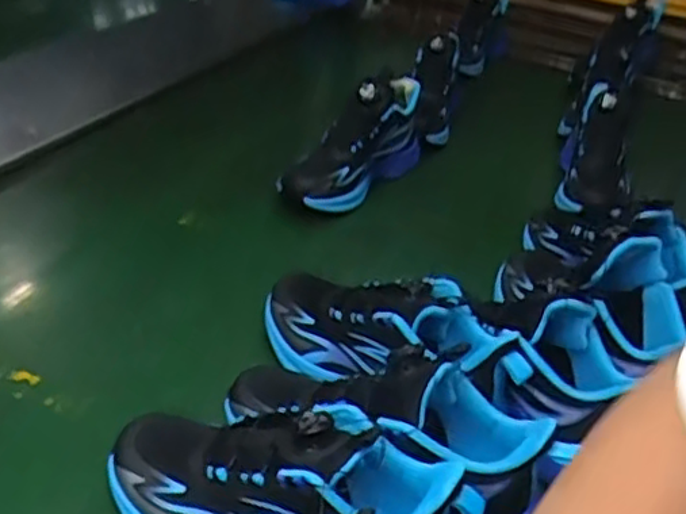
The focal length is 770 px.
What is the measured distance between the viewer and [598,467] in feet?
0.866

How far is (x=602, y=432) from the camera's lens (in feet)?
0.905

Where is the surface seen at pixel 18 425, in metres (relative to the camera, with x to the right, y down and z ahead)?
(-0.257, 0.133, 0.611)

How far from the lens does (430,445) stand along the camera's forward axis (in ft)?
1.636

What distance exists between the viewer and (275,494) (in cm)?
47.0

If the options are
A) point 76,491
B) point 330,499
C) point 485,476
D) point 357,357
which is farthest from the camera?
point 357,357

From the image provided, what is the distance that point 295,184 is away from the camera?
3.006ft

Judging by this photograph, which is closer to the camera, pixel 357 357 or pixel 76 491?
pixel 76 491

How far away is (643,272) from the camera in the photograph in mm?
685

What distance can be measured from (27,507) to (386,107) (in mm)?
646

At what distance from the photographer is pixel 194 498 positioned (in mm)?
503

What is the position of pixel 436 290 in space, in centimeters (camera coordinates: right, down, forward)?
(7.8, 2.8, 64.2)

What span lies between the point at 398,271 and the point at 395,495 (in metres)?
0.565

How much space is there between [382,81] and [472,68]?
0.708m

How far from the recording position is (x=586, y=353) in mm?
630

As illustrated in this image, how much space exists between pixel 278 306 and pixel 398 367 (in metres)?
0.206

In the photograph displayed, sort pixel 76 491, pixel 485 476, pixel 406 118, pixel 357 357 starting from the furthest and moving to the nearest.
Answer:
pixel 406 118 > pixel 357 357 > pixel 76 491 > pixel 485 476

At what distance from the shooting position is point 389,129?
102.3 cm

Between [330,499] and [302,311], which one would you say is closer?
[330,499]

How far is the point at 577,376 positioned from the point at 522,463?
6.68 inches

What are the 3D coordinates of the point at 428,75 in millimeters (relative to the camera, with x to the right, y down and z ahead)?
(155, -331, 1403)

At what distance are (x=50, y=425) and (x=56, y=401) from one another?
0.030 m

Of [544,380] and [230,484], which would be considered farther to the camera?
[544,380]
